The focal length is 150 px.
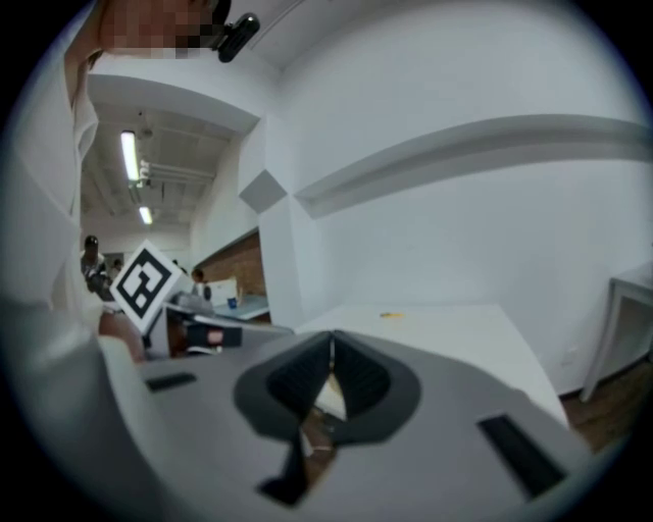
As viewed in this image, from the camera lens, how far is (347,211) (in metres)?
0.867

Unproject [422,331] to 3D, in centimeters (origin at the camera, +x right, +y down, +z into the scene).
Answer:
(31.2, 24.6, 43.9)

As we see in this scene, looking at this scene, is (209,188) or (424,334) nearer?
(424,334)

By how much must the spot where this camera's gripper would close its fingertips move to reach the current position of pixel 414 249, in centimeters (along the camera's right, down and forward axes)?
(41.0, -9.6, 56.5)

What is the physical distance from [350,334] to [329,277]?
35.30 inches

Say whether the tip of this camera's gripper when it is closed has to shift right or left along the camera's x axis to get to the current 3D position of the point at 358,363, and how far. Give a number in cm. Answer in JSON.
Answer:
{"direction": "right", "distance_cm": 2.3}

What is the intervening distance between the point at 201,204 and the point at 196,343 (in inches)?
167.60

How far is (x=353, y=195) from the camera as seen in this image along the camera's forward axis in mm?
834

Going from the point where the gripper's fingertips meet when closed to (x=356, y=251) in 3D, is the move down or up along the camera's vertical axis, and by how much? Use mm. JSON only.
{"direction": "up", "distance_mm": 92}

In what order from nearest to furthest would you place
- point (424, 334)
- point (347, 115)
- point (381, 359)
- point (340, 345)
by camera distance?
1. point (381, 359)
2. point (340, 345)
3. point (424, 334)
4. point (347, 115)

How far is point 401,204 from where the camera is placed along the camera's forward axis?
68.6 centimetres

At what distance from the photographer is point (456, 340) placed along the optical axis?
1.115ft

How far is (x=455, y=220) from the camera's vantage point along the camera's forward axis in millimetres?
551

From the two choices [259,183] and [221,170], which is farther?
[221,170]

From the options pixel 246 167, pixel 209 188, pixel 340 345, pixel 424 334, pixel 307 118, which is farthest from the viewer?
pixel 209 188

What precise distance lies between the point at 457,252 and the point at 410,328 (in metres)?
0.396

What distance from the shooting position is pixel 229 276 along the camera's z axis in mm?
2171

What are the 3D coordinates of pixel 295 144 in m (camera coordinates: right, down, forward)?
(-0.224, -0.757, 0.872)

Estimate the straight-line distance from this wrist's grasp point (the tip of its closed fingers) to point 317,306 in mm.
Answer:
891

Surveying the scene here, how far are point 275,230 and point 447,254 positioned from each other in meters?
0.974

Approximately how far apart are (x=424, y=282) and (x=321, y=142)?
91.7 centimetres

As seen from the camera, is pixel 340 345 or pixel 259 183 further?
pixel 259 183

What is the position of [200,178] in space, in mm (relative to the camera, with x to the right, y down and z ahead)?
(-2352, -1454, 2143)

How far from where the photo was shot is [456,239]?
1.825 feet

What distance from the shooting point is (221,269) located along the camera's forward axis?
7.819 ft

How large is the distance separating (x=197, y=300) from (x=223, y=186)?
243.0cm

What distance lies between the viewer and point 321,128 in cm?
73.9
